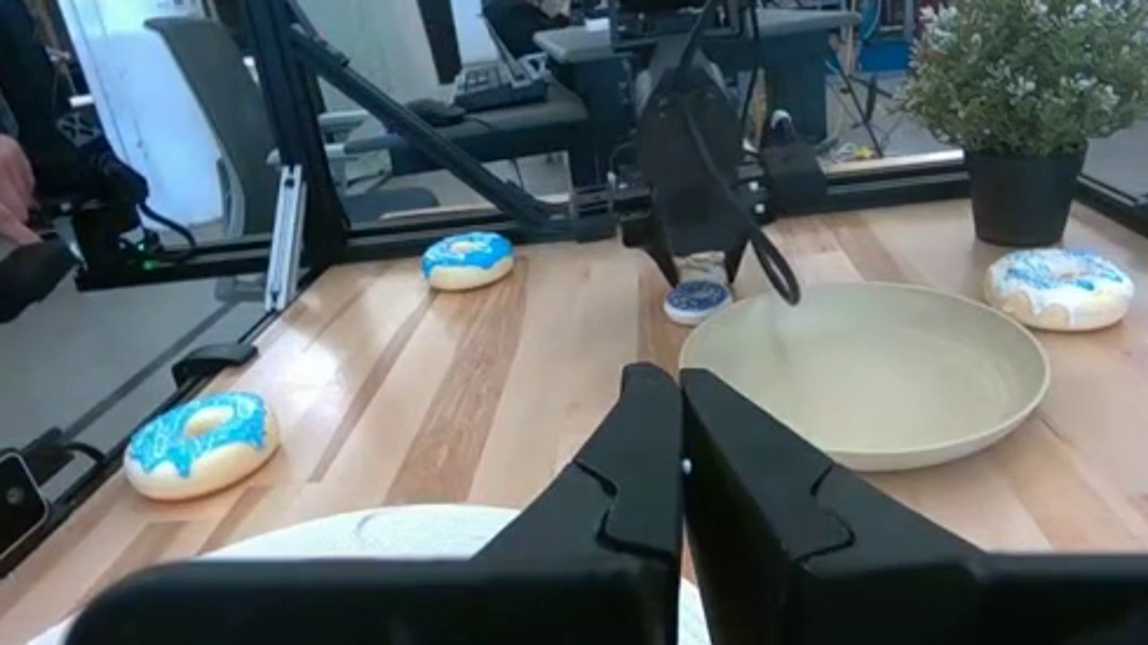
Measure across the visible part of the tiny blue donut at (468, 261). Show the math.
True size ≈ 8.0 cm
Opposite edges: (423, 261), (512, 261)
Size in the image = 512 − 423 = 89 px
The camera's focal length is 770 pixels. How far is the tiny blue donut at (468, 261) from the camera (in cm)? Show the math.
Distance = focal length × true size / size in the image = 770 × 8.0 / 89 = 69.2 cm
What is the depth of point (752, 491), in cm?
7.0
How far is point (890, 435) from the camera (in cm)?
38.9
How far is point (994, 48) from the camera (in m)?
0.545
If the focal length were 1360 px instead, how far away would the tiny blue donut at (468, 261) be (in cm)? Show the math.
Distance = focal length × true size / size in the image = 1360 × 8.0 / 89 = 122.2 cm
